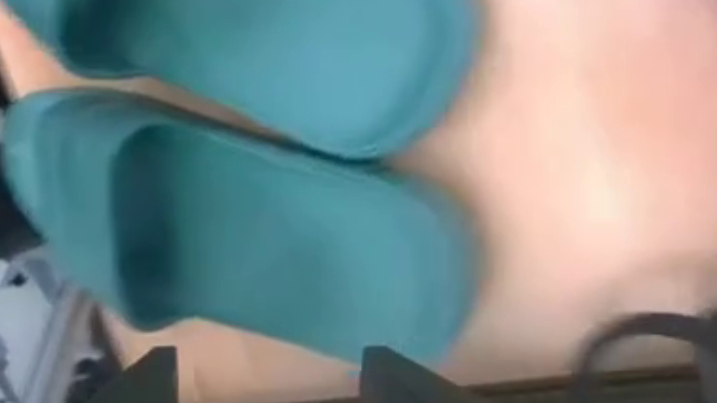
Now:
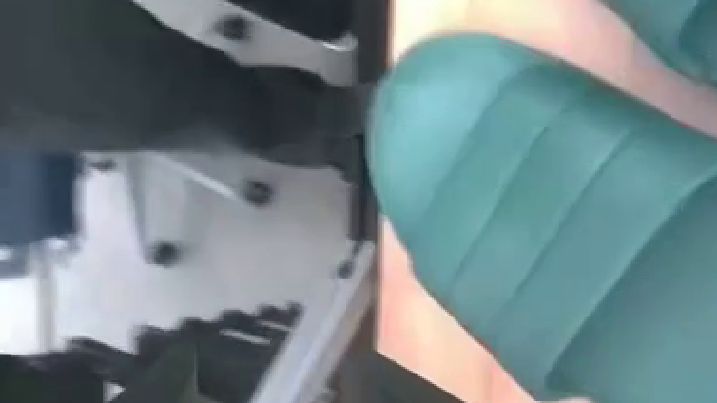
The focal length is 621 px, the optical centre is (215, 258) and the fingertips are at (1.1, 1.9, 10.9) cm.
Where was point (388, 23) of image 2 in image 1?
[8, 99]
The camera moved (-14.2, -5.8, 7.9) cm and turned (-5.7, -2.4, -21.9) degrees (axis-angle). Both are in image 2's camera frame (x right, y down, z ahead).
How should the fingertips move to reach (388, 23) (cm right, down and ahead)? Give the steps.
Match in image 1: (8, 99)
Lens distortion: small
Without the rotation = (8, 99) rotated by (5.7, 2.4, 21.9) degrees = (116, -29)
Parallax in x = 116 - 388 = -272 px
Pixels from centre = 116 - 215 = -99 px
Depth = (focal length * move right - pixels from centre * move ahead) / parallax = (621 * (-14.2) - (-99) * 7.9) / (-272) = (-8818.2 - (-782.1)) / (-272) = -8036.1 / (-272) = 29.5 cm
Right of the camera = (x - centre x) * depth / focal length = (388 - 215) * 29.5 / 621 = 8.2 cm
Down from the camera = (y - centre y) * depth / focal length = (23 - 258) * 29.5 / 621 = -11.2 cm
From the fingertips = (right, down, depth) - fingertips = (8.2, -11.2, 29.5) - (1.1, 1.9, 10.9) = (7.1, -13.1, 18.6) cm
Between the fingers? no
